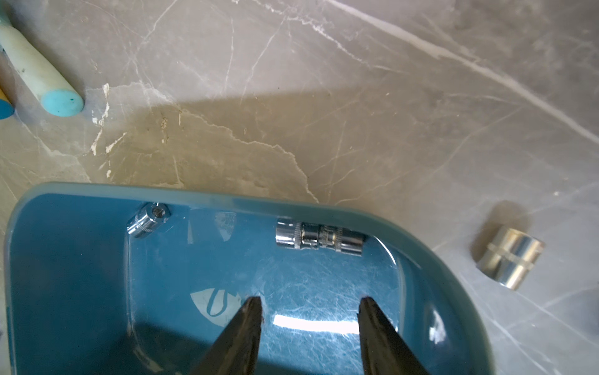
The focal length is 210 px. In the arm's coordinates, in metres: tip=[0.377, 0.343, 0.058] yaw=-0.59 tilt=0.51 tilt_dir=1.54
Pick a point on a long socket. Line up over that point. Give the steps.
Long socket: pixel (319, 238)
Going straight down, the gripper lands at: (324, 268)
Error right in the image ≈ 0.000 m
Error up in the image ≈ 0.022 m
Image right, in the arm's axes = (cos(yaw), sin(yaw)) = (cos(-0.59), sin(-0.59)) = (0.831, -0.556)
Image up, in the arm's axes = (-sin(yaw), cos(yaw)) = (0.556, 0.831)
Move = error right * image right + error up * image up = 0.000 * (0.831, -0.556) + 0.022 * (0.556, 0.831) = (0.012, 0.018) m
Target = tip + move = (0.377, 0.343) + (0.012, 0.018) = (0.389, 0.361) m
Length of the move = sqrt(0.012^2 + 0.018^2) = 0.022 m
Lined up to begin with (within 0.02 m)? 0.022 >= 0.02, so no
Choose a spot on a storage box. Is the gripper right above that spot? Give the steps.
Storage box: pixel (65, 259)
Going straight down, the gripper lands at: (324, 268)
Error right in the image ≈ -0.168 m
Error up in the image ≈ 0.003 m
Image right, in the arm's axes = (cos(yaw), sin(yaw)) = (cos(-0.59), sin(-0.59)) = (0.831, -0.556)
Image up, in the arm's axes = (-sin(yaw), cos(yaw)) = (0.556, 0.831)
Move = error right * image right + error up * image up = -0.168 * (0.831, -0.556) + 0.003 * (0.556, 0.831) = (-0.138, 0.096) m
Target = tip + move = (0.377, 0.343) + (-0.138, 0.096) = (0.239, 0.439) m
Length of the move = sqrt((-0.138)^2 + 0.096^2) = 0.168 m
Lined up (within 0.02 m)? 0.168 >= 0.02, so no
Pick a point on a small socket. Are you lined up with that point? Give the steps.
Small socket: pixel (148, 219)
Going straight down, the gripper lands at: (324, 268)
Error right in the image ≈ -0.129 m
Error up in the image ≈ 0.026 m
Image right, in the arm's axes = (cos(yaw), sin(yaw)) = (cos(-0.59), sin(-0.59)) = (0.831, -0.556)
Image up, in the arm's axes = (-sin(yaw), cos(yaw)) = (0.556, 0.831)
Move = error right * image right + error up * image up = -0.129 * (0.831, -0.556) + 0.026 * (0.556, 0.831) = (-0.093, 0.093) m
Target = tip + move = (0.377, 0.343) + (-0.093, 0.093) = (0.284, 0.436) m
Length of the move = sqrt((-0.093)^2 + 0.093^2) = 0.132 m
Lined up (within 0.02 m)? 0.132 >= 0.02, so no
